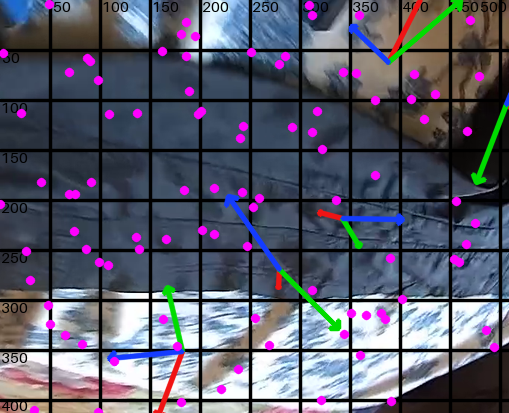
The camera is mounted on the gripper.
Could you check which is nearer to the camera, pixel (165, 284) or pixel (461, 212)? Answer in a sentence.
Pixel (461, 212) is closest.
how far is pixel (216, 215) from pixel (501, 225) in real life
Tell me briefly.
Straight line: 6 inches.
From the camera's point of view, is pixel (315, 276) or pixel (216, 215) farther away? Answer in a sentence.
My answer is pixel (315, 276).
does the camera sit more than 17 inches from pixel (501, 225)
Nope
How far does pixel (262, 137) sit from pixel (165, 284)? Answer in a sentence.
I get 5 inches.
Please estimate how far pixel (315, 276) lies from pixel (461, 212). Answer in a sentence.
They're about 4 inches apart.
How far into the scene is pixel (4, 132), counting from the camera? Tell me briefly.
Somewhere near 7 inches.
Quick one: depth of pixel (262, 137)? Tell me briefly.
8 inches from the camera.
